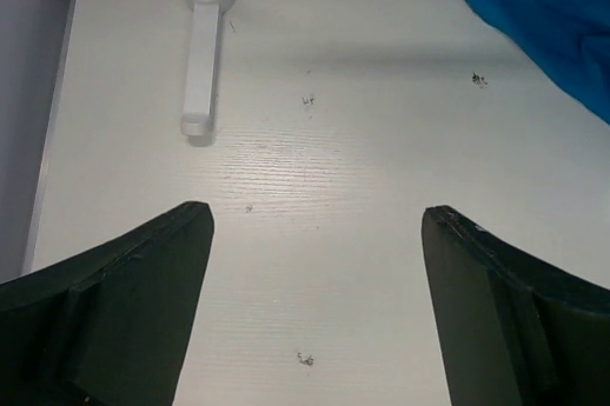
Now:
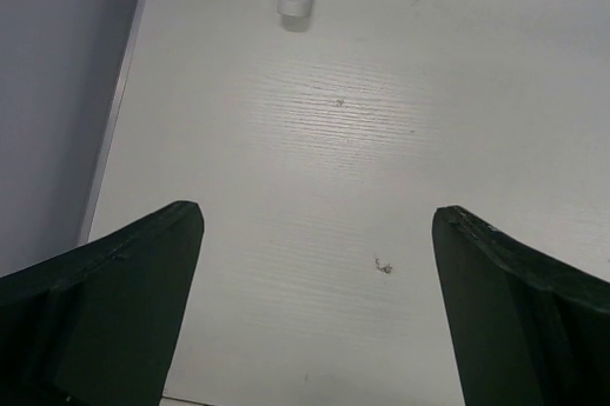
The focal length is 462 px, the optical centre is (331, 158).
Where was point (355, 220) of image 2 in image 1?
[275, 319]
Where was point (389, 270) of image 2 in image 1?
[311, 361]
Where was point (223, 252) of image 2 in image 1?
hidden
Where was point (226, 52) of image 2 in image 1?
[137, 172]
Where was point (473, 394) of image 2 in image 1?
on the gripper
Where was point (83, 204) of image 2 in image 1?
hidden
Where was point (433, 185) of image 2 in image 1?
[343, 275]
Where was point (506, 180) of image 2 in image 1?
[407, 261]
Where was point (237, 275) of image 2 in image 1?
hidden
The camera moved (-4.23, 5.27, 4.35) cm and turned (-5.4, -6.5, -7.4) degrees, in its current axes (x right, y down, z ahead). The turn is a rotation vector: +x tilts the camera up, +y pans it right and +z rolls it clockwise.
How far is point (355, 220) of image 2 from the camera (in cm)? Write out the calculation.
Match in image 1: (275, 319)
Lens distortion: small
Without the rotation = (275, 319) rotated by (5.4, 6.5, 7.4) degrees = (312, 266)
Parallax in y = 266 − 220 = 46 px
Pixels from centre = 266 − 158 = 108 px
Depth = (focal length × move down − pixels from centre × move ahead) / parallax = (462 × 5.27 − 108 × 4.35) / 46 = (2434.74 − 469.8) / 46 = 1964.94 / 46 = 42.7 cm
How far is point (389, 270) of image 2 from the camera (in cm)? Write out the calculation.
Match in image 1: (311, 361)
Lens distortion: small
Without the rotation = (311, 361) rotated by (5.4, 6.5, 7.4) degrees = (341, 310)
Parallax in x = 341 − 389 = -48 px
Pixels from centre = 341 − 331 = 10 px
Depth = (focal length × move right − pixels from centre × move ahead) / parallax = (462 × (-4.23) − 10 × 4.35) / (-48) = (-1954.26 − 43.5) / (-48) = -1997.76 / (-48) = 41.6 cm
